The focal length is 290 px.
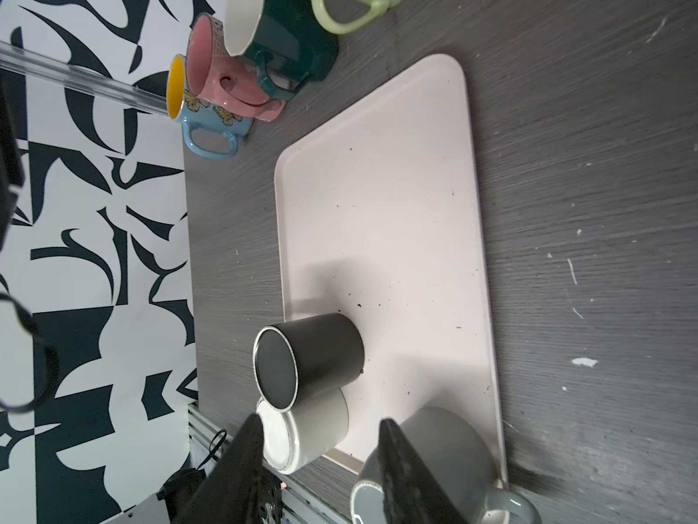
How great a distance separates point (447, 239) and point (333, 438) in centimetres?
24.4

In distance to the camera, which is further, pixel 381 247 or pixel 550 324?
pixel 381 247

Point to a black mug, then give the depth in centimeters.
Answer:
[318, 354], 28.7 centimeters

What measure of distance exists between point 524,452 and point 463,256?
14.7cm

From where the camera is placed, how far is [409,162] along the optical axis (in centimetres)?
29.4

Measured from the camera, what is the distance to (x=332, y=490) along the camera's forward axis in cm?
37.4

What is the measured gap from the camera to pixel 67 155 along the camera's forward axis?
0.583m

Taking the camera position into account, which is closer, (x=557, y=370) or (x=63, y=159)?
(x=557, y=370)

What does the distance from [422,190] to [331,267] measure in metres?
0.140

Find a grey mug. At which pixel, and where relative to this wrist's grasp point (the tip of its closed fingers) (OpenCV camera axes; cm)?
[450,440], offset (8.9, 8.1, 14.7)

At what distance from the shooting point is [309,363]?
0.277 metres

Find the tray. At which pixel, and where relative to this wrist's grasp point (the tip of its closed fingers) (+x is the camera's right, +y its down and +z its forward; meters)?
(372, 204), offset (0.034, -0.109, 0.230)

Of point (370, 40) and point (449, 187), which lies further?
point (370, 40)

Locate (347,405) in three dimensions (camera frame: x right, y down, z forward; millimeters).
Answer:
(-4, 162, 353)

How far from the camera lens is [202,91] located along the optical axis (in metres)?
0.345

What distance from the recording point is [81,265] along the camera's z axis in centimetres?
58.5

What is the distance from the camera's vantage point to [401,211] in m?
0.300

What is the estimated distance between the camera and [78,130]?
60.1 centimetres

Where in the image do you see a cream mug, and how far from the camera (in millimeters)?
[318, 426], 322 millimeters

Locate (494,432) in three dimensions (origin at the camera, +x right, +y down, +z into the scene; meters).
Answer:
(0.115, 0.128, 0.247)

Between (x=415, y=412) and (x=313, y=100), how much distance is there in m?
0.364
